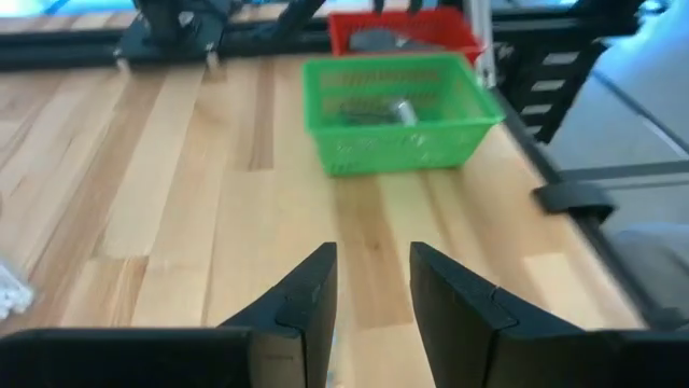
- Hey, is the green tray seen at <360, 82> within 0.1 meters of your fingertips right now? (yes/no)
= no
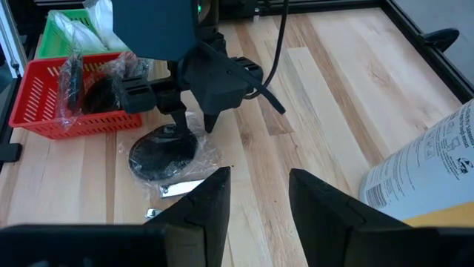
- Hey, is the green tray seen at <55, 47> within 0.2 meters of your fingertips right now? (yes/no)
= no
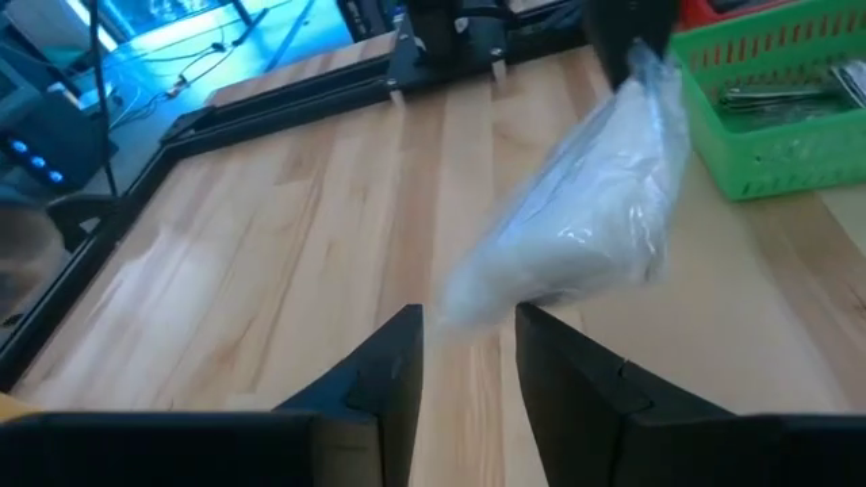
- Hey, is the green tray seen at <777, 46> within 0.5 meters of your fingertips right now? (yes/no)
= yes
